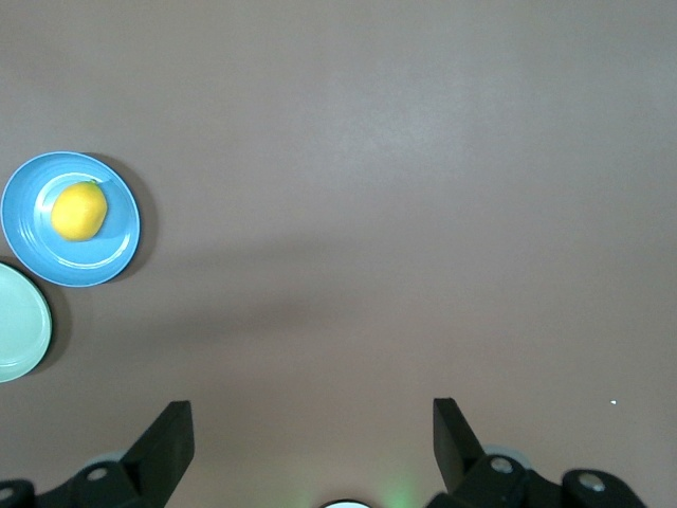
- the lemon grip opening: 8.0 cm.
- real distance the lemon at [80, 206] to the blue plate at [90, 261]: 10.3 cm.
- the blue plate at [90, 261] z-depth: 61.7 cm.
